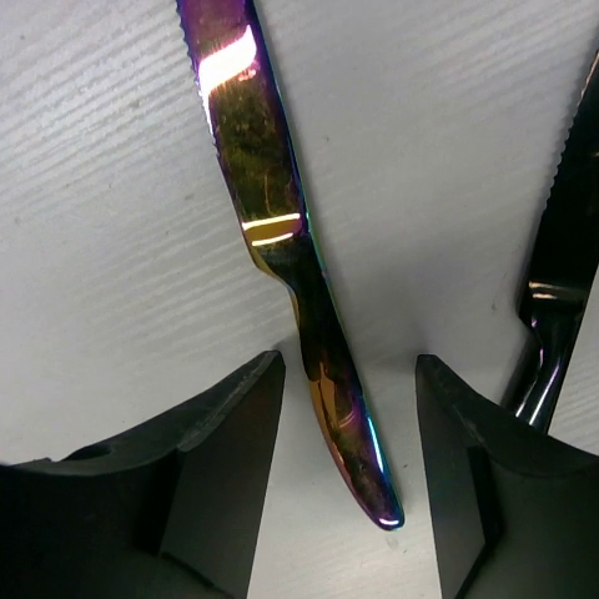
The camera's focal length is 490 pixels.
how far r the fingers from the iridescent purple knife at (266, 187)

0.06 m.

how far r the fingers from the black knife at (584, 212)

0.08 m.

